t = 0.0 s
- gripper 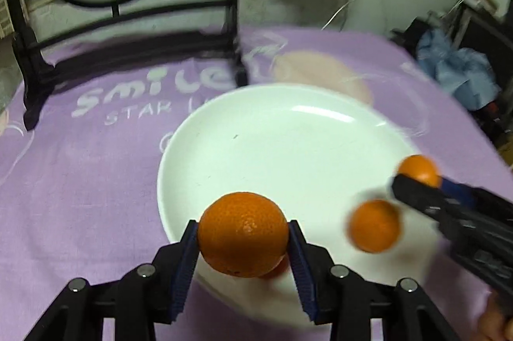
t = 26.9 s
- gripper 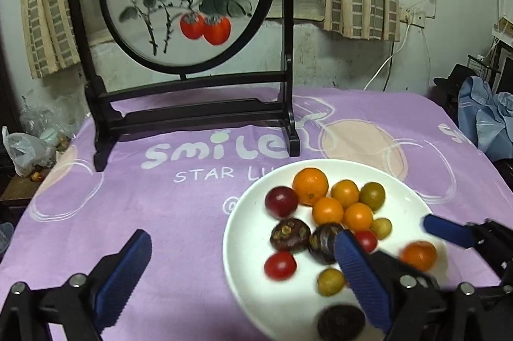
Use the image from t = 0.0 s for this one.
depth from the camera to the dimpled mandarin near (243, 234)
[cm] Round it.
10 centimetres.
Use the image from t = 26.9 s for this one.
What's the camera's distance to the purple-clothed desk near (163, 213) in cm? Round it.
29 centimetres.
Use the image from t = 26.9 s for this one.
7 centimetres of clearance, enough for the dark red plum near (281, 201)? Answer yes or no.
Yes.
